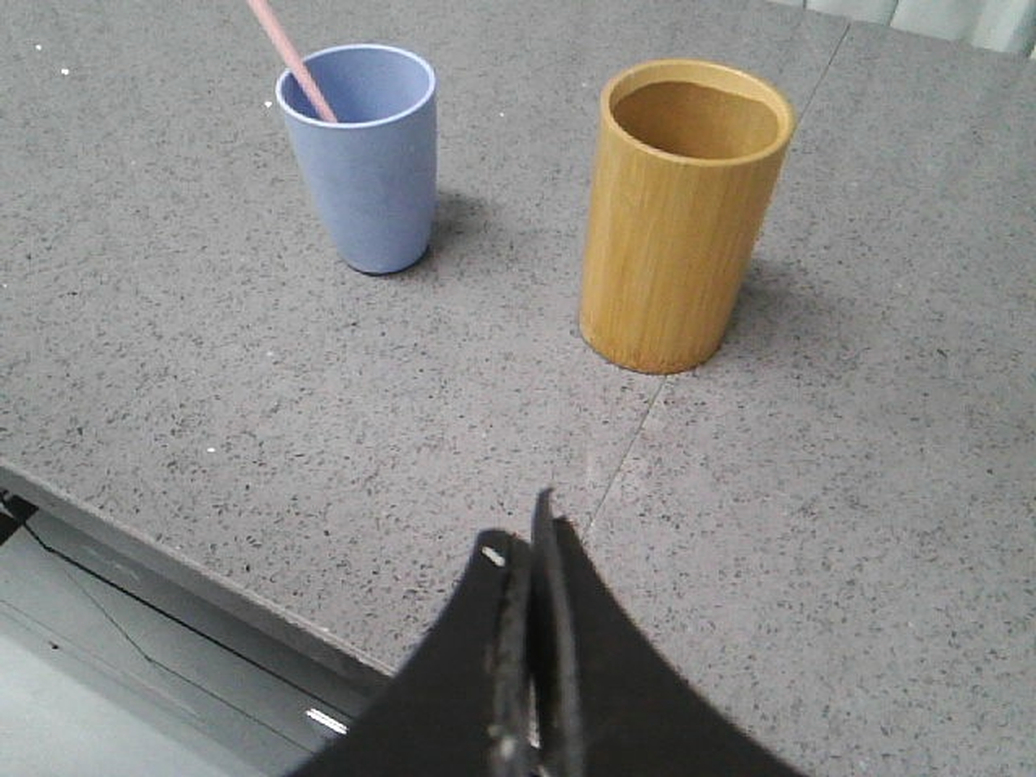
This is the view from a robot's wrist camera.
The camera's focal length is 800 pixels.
The real width of the bamboo cylinder @ (683, 216) is roughly 0.077 m.
The longest measurement of the bamboo cylinder @ (683, 216) is around 0.149 m.
A grasp on the blue cup @ (365, 157) requires a jaw opening of about 0.071 m.
The true length of the blue cup @ (365, 157), not its pixel size, is 0.120 m.
Looking through the camera, the bamboo cylinder @ (683, 216) is about 0.335 m away.
